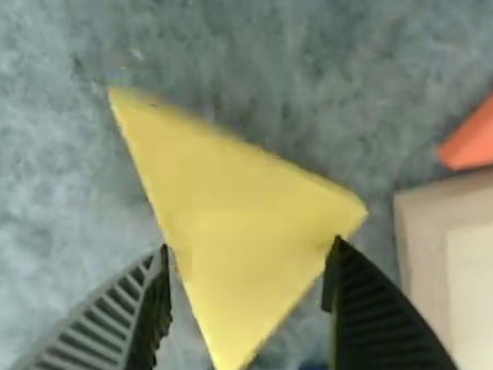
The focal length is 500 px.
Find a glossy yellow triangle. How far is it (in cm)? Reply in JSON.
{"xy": [251, 221], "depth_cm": 13.2}
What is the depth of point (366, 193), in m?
0.140
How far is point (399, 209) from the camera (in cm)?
13.7
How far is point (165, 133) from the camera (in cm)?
12.3
